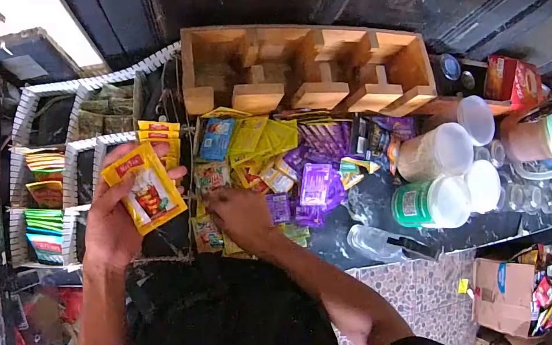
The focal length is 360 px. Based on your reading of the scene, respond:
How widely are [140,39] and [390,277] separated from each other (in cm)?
138.8

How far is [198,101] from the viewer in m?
0.550

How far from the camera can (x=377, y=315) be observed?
1.466 ft

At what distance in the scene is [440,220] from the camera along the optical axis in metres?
0.587

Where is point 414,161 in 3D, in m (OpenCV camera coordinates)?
(0.284, -0.023, 0.684)

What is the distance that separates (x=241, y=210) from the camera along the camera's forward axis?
0.565 metres

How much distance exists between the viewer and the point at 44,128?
60.7 cm

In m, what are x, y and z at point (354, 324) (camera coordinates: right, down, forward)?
(0.116, 0.204, 0.449)

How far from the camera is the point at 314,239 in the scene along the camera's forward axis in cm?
68.8

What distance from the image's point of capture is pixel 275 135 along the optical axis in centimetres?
63.2

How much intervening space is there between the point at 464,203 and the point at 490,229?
11.43 inches

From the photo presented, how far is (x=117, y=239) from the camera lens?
0.401 m

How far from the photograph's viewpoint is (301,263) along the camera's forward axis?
506 millimetres

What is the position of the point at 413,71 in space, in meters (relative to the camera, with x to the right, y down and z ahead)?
(0.279, -0.194, 0.647)
